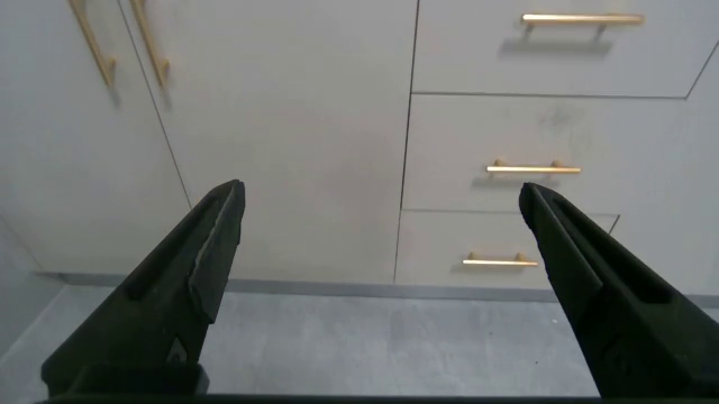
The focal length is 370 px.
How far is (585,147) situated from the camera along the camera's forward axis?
1.791 ft

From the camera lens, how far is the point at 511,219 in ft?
2.060

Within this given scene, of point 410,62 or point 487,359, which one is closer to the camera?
point 410,62

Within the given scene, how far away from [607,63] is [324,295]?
0.660m

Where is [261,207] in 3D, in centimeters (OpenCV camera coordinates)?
(-17.1, 1.2, 64.1)

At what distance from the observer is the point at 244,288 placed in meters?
0.835

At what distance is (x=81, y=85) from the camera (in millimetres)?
524

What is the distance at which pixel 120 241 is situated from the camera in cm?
72.0

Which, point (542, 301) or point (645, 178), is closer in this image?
point (645, 178)

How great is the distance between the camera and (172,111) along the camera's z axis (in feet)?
1.782

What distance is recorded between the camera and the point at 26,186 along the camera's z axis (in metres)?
0.646

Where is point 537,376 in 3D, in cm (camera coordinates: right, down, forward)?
(34.0, 34.0, 70.9)

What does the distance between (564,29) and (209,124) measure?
49.4 cm

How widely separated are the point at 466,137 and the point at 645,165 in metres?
0.283

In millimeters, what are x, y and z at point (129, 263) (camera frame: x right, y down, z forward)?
(-475, 131, 757)

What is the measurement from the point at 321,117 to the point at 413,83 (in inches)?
5.40

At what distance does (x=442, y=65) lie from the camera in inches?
18.98

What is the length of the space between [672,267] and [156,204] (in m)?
0.959

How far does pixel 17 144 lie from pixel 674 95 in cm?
98.3

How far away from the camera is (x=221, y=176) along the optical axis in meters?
0.611
